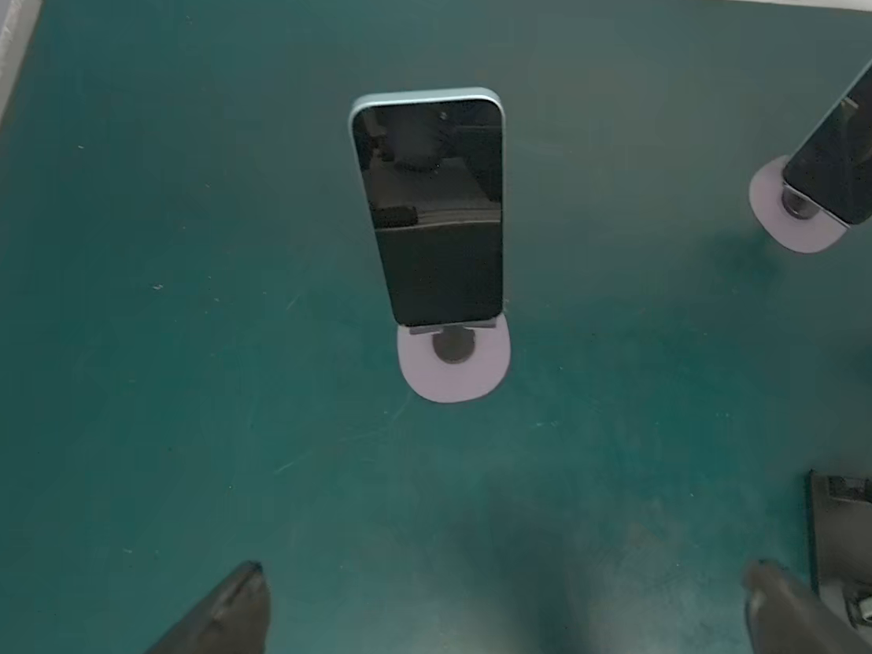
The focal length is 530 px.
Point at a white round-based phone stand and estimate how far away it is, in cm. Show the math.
Location: (442, 381)
Edges: (400, 366), (510, 355)
Apparent span = √((510 − 400)² + (366 − 355)²) = 111 px
True span ≈ 8.2 cm
Depth = focal length × true span ÷ apparent span = 530 × 8.2 ÷ 111 = 39.2 cm
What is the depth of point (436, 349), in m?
0.392
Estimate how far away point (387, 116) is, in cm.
23.8
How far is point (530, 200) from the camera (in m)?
0.442
